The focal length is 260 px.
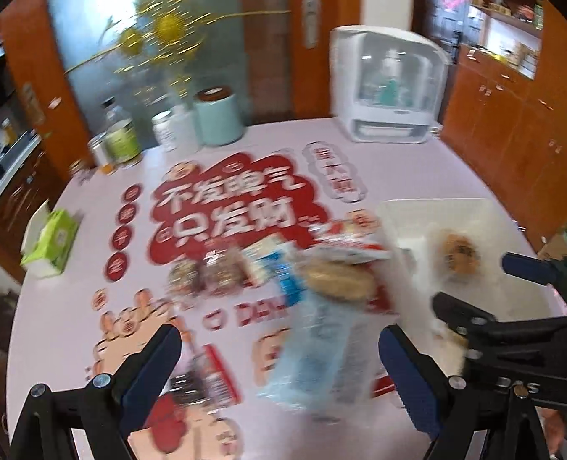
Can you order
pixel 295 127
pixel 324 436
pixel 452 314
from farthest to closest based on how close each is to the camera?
pixel 295 127 > pixel 324 436 > pixel 452 314

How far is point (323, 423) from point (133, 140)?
689 millimetres

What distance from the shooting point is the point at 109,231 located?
43.2 centimetres

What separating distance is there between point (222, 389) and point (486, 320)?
27.8 cm

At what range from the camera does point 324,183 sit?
1.620ft

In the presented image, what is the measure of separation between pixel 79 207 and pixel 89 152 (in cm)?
19.4

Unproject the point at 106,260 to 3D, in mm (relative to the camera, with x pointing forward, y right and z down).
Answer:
(384, -318, 48)

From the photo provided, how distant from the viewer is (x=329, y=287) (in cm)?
30.7

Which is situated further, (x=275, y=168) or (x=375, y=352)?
(x=275, y=168)

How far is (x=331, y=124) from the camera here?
666 mm

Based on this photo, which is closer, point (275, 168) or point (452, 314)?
point (452, 314)

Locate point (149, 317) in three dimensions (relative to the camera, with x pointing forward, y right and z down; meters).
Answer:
(0.318, -0.192, 0.121)

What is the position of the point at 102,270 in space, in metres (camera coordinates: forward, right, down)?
(0.371, -0.320, 0.064)

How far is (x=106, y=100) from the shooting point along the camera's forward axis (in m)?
0.448

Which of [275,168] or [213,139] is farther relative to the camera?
[213,139]

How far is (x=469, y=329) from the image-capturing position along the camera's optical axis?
0.107 meters

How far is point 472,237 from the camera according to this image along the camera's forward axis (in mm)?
391

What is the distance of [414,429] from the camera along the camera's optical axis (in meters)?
0.211

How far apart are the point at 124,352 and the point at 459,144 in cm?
240.4

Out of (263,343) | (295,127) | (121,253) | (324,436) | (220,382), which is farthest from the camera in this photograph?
(295,127)

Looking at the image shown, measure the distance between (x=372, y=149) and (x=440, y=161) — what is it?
7.46 inches

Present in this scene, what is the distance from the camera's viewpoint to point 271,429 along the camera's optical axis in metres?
0.226

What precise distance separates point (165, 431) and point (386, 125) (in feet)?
2.357
